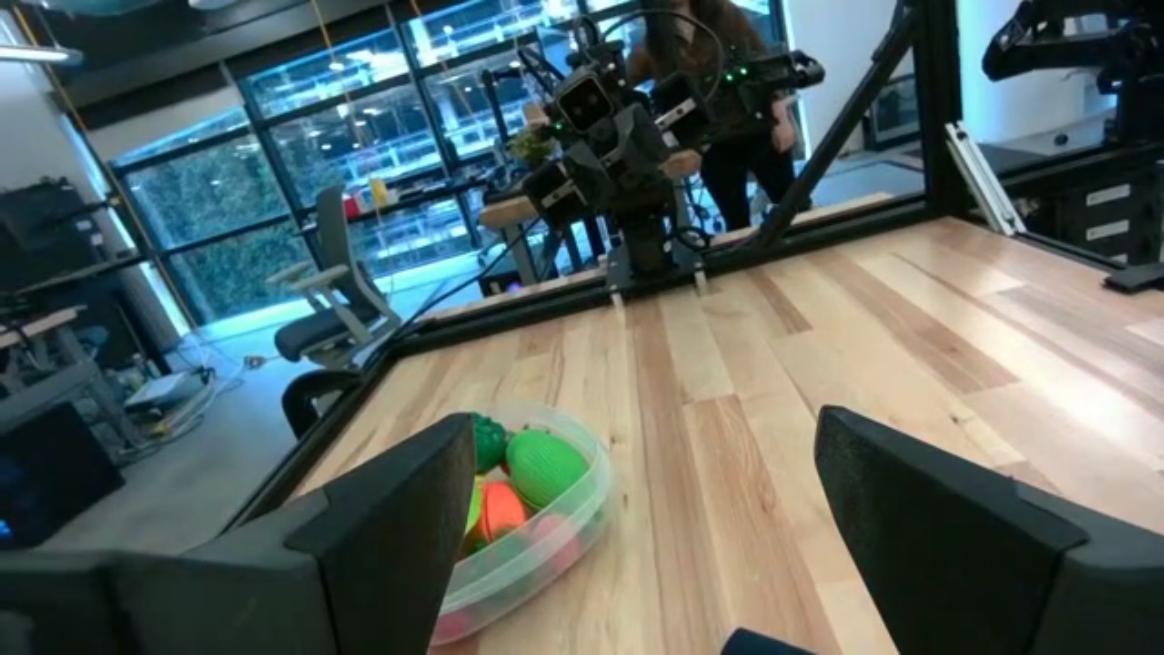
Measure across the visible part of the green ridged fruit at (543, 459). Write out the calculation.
Real span ≈ 4.2 cm
Edge pixels: (515, 488), (563, 440)
Apparent span = sqrt((563 - 515)^2 + (488 - 440)^2) = 68 px
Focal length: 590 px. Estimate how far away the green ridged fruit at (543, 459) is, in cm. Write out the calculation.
Depth = focal length * real span / apparent span = 590 * 4.2 / 68 = 36.4 cm
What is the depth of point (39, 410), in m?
2.980
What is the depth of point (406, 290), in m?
4.897
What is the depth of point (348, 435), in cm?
61.5
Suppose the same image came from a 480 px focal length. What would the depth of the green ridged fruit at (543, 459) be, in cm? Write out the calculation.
Depth = focal length * real span / apparent span = 480 * 4.2 / 68 = 29.6 cm
